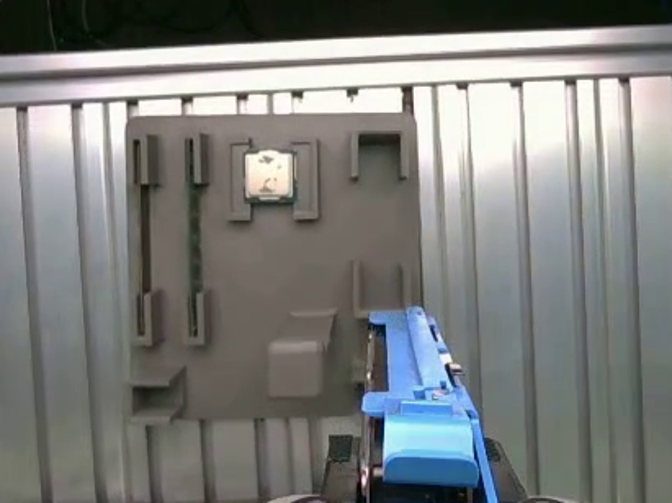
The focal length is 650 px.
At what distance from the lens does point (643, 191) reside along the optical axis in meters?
0.460

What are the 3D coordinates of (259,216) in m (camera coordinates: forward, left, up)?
(0.464, 0.054, 0.025)

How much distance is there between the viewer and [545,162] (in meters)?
0.461

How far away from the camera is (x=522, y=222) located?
0.465 metres

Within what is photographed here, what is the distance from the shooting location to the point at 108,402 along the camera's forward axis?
0.491 metres

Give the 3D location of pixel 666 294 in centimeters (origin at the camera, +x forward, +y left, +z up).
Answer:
(46.4, -24.5, -3.2)

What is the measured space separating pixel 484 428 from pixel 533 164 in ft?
0.651

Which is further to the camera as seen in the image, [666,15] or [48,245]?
[666,15]

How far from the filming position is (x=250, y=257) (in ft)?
1.532

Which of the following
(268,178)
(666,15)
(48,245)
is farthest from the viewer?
(666,15)

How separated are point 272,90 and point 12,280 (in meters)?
0.234

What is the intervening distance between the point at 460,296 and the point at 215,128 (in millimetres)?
214

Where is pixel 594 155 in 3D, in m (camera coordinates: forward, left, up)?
(0.459, -0.190, 0.070)

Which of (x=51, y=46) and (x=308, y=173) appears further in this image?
(x=51, y=46)

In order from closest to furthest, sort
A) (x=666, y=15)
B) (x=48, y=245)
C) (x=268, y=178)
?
(x=268, y=178) → (x=48, y=245) → (x=666, y=15)

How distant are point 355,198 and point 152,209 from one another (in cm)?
14.4

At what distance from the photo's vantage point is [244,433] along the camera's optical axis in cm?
48.5

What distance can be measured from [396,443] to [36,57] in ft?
1.476

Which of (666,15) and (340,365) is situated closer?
(340,365)

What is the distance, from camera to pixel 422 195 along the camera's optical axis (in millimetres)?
467

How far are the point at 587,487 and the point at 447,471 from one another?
413 mm

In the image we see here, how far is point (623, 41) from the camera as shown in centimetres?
45.0

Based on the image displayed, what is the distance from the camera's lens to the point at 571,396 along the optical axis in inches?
18.61
